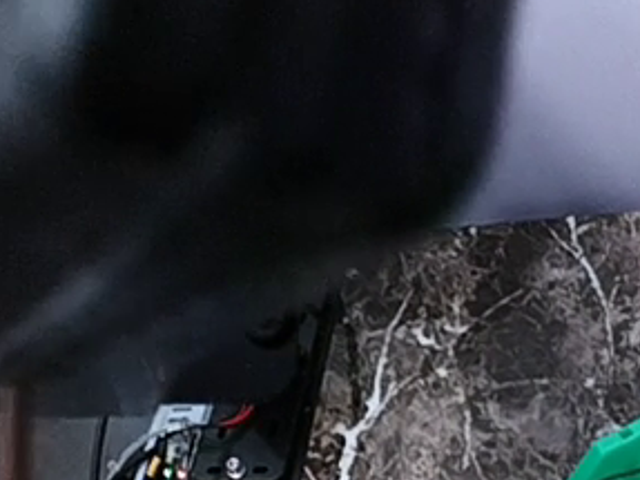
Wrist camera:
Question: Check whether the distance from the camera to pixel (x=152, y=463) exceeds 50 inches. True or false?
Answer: false

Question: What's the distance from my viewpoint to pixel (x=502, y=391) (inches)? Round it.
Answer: 20 inches

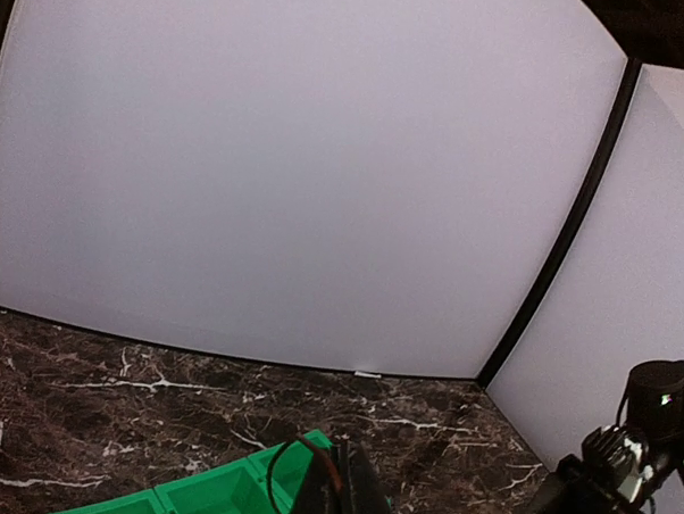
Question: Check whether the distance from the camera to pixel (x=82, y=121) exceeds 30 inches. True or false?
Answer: false

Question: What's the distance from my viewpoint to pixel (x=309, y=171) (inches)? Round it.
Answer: 24 inches

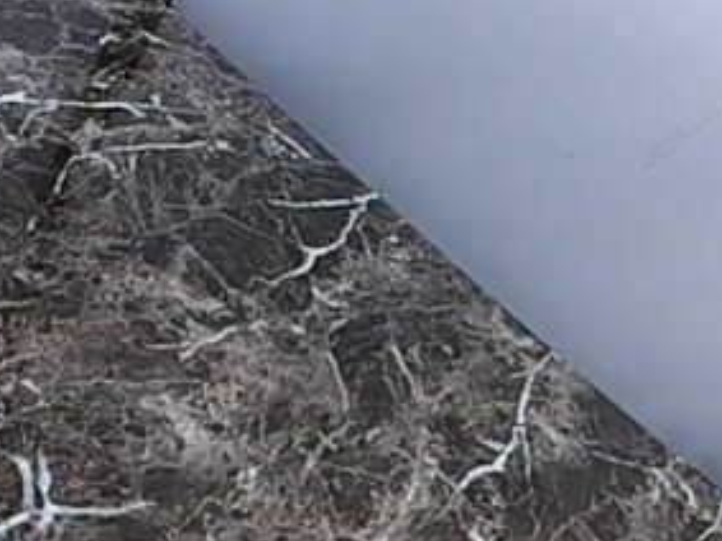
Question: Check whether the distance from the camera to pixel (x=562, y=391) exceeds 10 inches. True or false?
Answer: true

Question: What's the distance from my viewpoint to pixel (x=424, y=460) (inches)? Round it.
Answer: 18 inches

